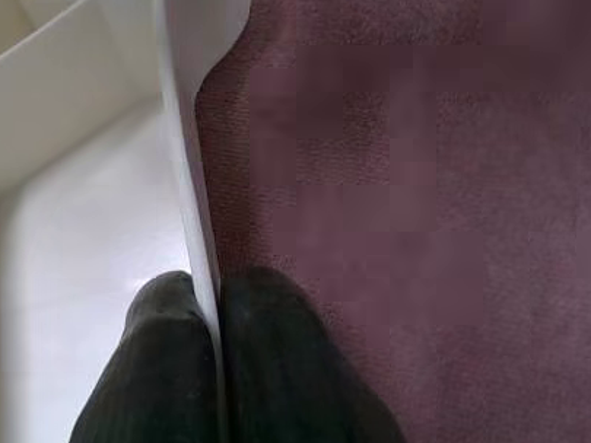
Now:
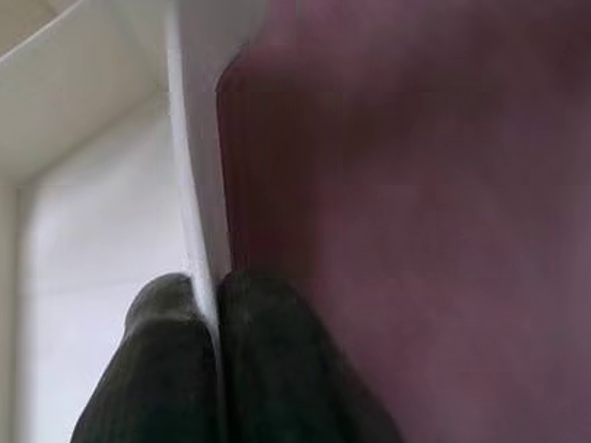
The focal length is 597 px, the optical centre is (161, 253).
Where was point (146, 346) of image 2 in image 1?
on the gripper
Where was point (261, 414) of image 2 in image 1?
on the gripper
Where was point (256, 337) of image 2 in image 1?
on the gripper
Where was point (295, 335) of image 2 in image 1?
on the gripper
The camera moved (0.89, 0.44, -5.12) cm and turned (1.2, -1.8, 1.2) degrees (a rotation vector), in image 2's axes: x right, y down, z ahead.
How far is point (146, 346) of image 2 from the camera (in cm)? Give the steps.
In image 1: it moves with the camera, so can't triangulate
Estimated depth ≈ 7.0 cm
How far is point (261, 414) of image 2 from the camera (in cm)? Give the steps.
In image 1: it moves with the camera, so can't triangulate
Estimated depth ≈ 6.1 cm
